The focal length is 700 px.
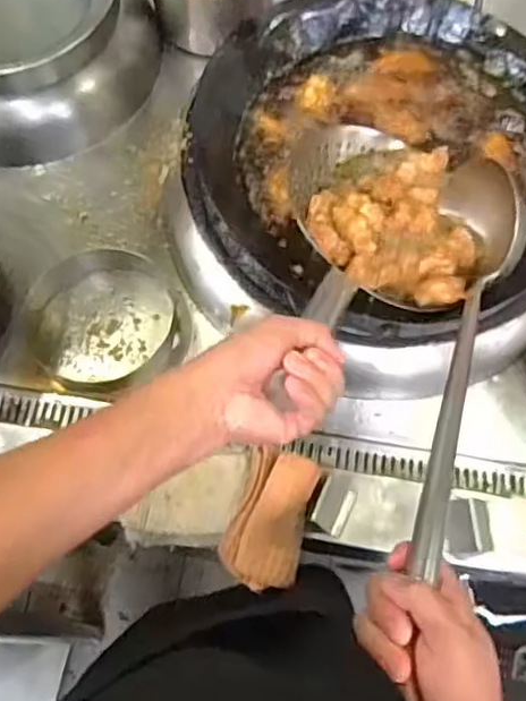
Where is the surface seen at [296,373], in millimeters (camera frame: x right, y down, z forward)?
(23, 15, 487)

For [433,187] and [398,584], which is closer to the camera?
[398,584]

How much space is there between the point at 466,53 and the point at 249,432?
1.966 feet

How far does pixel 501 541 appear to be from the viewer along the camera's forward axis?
750mm

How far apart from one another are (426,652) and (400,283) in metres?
0.371

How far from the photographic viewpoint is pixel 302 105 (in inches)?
31.43

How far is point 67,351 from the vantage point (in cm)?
88.4

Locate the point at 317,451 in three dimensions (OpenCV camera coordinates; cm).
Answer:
(6.3, 11.6, 82.9)

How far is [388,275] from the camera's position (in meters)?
0.717

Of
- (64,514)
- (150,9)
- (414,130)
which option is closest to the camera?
(64,514)

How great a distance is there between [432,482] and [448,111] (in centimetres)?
47.0

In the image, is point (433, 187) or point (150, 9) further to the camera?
point (150, 9)

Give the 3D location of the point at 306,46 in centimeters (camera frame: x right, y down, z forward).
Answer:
(5.2, -36.1, 81.7)

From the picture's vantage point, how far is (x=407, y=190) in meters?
0.754

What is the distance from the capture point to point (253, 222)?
0.763 meters

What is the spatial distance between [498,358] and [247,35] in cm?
47.6

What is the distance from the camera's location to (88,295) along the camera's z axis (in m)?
0.894

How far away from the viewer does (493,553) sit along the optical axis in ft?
2.448

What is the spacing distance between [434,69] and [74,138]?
0.503 m

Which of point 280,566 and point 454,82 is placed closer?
point 280,566

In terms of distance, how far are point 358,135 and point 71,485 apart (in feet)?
1.549

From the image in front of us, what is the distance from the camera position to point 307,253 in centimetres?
72.1

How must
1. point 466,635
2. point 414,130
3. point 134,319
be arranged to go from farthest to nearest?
1. point 134,319
2. point 414,130
3. point 466,635
